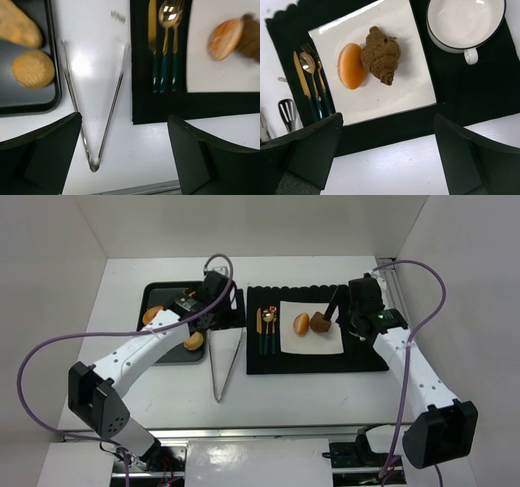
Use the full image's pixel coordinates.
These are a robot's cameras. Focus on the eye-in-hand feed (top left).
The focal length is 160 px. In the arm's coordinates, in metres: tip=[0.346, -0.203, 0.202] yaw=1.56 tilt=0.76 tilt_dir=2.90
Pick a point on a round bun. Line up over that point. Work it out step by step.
Round bun: pixel (33, 69)
Spot straight below the gripper: (108, 93)
Gap right in the image ≈ -0.125 m
Gap up in the image ≈ 0.048 m
Image right, in the arm's axes = (cos(yaw), sin(yaw)) = (cos(1.56), sin(1.56)) = (0.011, 1.000)
Image up, in the arm's axes = (-sin(yaw), cos(yaw)) = (-1.000, 0.011)
Move = gap right · image right + gap up · image up = -0.125 · (0.011, 1.000) + 0.048 · (-1.000, 0.011) = (-0.049, -0.124) m
Target = tip + move = (0.346, -0.203) + (-0.049, -0.124) = (0.297, -0.327) m
Distance to move = √((-0.049)² + (-0.124)²) = 0.133 m
Lined up to begin with (within 0.02 m)? 0.133 ≥ 0.02, so no
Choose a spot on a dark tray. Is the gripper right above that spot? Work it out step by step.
Dark tray: pixel (29, 99)
Spot straight below the gripper: (108, 93)
Gap right in the image ≈ -0.151 m
Gap up in the image ≈ -0.010 m
Image right, in the arm's axes = (cos(yaw), sin(yaw)) = (cos(1.56), sin(1.56)) = (0.011, 1.000)
Image up, in the arm's axes = (-sin(yaw), cos(yaw)) = (-1.000, 0.011)
Move = gap right · image right + gap up · image up = -0.151 · (0.011, 1.000) + (-0.010) · (-1.000, 0.011) = (0.008, -0.151) m
Target = tip + move = (0.346, -0.203) + (0.008, -0.151) = (0.354, -0.354) m
Distance to move = √(0.008² + (-0.151)²) = 0.151 m
Lined up (within 0.02 m)? 0.151 ≥ 0.02, so no
